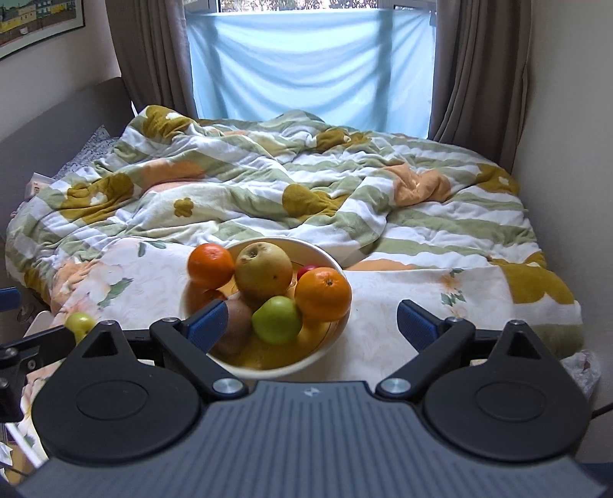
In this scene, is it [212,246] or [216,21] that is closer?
[212,246]

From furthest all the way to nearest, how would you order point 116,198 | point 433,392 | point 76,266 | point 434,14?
1. point 434,14
2. point 116,198
3. point 76,266
4. point 433,392

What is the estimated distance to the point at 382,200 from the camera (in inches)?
29.50

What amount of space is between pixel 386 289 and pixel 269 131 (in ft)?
3.25

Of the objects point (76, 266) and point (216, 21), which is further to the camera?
point (216, 21)

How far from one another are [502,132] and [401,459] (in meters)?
1.46

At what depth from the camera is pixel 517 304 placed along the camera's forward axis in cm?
42.5

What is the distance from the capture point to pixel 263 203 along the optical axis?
30.45 inches

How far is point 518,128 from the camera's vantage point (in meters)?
0.95

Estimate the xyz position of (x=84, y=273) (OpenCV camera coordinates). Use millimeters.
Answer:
(-652, 109, 634)

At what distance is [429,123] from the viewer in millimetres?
1246

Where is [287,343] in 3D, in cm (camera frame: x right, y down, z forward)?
(-2.3, 11.3, 28.5)

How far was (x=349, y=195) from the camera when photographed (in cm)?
81.6

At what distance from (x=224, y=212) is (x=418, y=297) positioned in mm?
588

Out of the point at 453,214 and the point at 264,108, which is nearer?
the point at 453,214

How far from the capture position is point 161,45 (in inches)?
42.84

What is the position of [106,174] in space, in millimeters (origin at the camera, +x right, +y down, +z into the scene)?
(-806, -244, 904)

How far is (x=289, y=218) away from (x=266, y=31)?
1094 mm

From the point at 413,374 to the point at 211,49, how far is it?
1.71m

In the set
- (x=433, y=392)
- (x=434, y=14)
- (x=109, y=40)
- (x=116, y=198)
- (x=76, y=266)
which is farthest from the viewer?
(x=109, y=40)

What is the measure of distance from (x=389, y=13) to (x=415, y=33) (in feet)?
0.51

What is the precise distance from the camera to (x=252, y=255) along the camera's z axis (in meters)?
0.33

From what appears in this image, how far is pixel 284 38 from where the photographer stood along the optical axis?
3.904 feet
